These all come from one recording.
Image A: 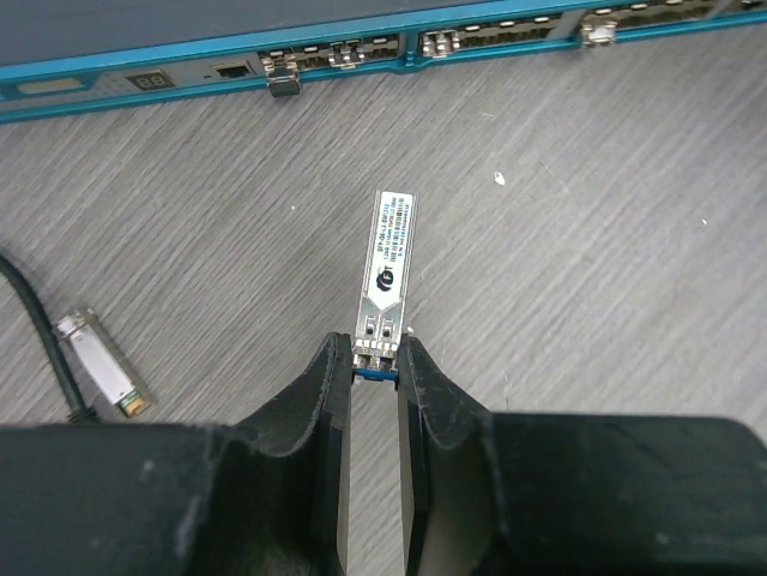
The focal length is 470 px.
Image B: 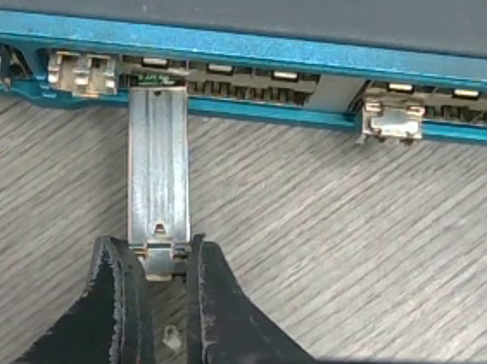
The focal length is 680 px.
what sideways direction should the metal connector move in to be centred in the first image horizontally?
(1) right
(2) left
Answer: (1)
